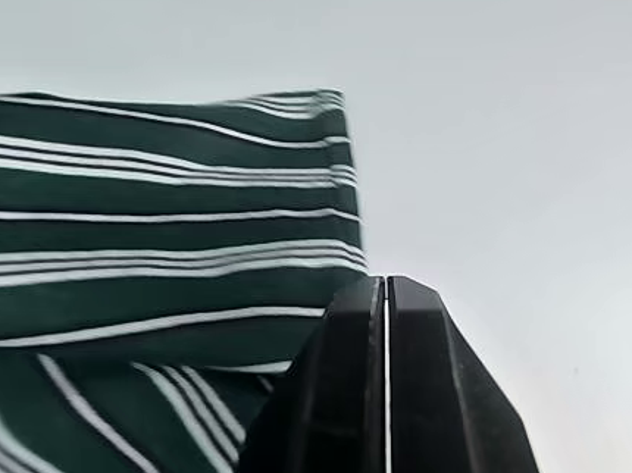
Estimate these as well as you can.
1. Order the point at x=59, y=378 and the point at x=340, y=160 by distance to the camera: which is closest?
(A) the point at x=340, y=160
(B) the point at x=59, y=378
B
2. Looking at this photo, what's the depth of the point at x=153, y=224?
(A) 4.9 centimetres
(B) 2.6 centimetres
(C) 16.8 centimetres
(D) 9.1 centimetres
C
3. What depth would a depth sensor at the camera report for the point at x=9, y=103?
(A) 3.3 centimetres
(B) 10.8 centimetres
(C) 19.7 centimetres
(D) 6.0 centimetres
C
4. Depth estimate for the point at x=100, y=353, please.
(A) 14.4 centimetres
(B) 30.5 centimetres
A
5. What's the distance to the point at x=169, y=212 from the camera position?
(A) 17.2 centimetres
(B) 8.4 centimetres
A
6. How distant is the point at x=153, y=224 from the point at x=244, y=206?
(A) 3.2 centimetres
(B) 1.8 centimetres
A
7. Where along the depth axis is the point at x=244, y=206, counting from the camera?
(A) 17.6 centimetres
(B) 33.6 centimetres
A
